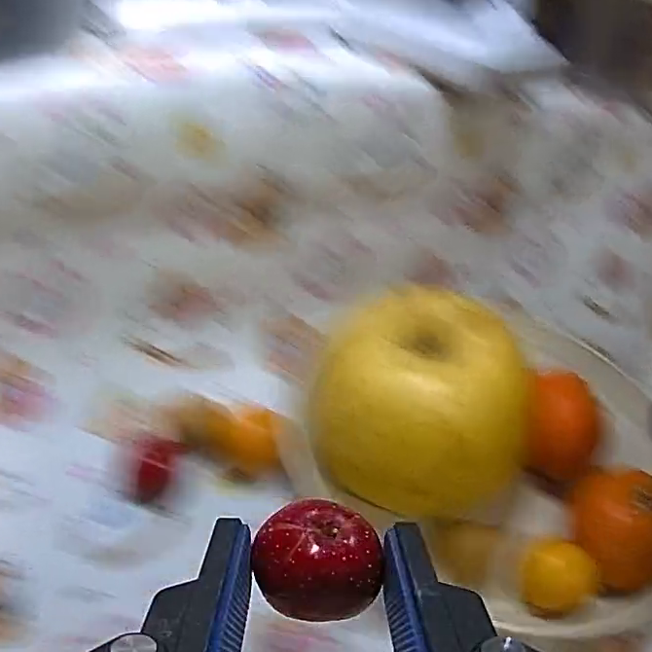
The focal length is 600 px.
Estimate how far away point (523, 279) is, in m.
0.330
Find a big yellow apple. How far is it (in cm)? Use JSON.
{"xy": [418, 403], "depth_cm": 18.8}
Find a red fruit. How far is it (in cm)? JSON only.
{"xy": [315, 557], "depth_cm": 11.3}
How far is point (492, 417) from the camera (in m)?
0.191
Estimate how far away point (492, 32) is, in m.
0.272
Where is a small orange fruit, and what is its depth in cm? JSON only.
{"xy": [624, 513], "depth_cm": 19.9}
